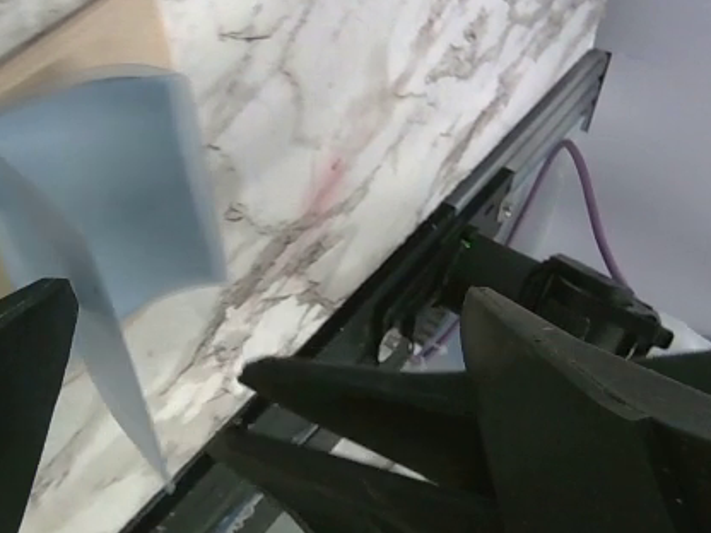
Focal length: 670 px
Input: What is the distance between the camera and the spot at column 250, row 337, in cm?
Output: About 31.2 centimeters from the camera.
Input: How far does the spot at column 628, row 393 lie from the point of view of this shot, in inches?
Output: About 3.5 inches from the camera.
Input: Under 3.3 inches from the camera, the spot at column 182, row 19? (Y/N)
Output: N
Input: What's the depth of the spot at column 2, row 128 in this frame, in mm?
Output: 145 millimeters or so.
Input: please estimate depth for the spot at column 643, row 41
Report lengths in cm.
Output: It's roughly 64.2 centimeters from the lens.
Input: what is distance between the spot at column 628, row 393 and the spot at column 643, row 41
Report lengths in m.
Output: 0.642 meters or so.
